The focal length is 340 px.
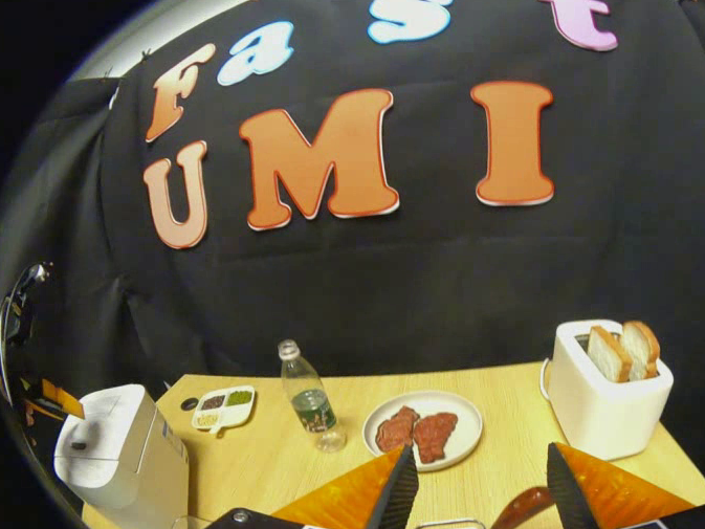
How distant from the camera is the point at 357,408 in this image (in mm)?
615

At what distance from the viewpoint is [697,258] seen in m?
0.471

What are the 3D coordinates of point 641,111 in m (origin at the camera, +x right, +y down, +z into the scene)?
(0.586, -0.436, 0.477)

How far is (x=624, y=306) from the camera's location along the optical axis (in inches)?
22.79

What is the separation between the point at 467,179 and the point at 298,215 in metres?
0.375

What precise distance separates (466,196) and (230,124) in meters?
0.620

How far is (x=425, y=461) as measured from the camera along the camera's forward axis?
40.9cm

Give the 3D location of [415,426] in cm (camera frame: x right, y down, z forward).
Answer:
(8.8, 30.6, 49.9)

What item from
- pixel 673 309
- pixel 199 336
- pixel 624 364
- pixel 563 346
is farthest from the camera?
pixel 199 336

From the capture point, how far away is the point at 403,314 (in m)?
0.750

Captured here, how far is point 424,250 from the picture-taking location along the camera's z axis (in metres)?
0.700

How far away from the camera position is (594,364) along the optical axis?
353 mm

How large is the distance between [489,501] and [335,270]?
0.597 meters

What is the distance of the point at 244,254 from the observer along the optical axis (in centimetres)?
82.6

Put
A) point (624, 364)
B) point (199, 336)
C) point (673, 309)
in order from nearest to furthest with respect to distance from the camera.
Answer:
point (624, 364) < point (673, 309) < point (199, 336)

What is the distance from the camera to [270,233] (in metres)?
0.787

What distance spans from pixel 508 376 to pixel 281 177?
690 mm

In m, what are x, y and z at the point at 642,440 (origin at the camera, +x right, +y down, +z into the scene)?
(0.363, 0.268, 0.261)

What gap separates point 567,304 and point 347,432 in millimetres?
568

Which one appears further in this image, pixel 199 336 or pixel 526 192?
pixel 199 336

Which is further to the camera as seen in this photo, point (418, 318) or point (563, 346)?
point (418, 318)

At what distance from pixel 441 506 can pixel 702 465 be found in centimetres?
75.6

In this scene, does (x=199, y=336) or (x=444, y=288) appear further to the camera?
(x=199, y=336)
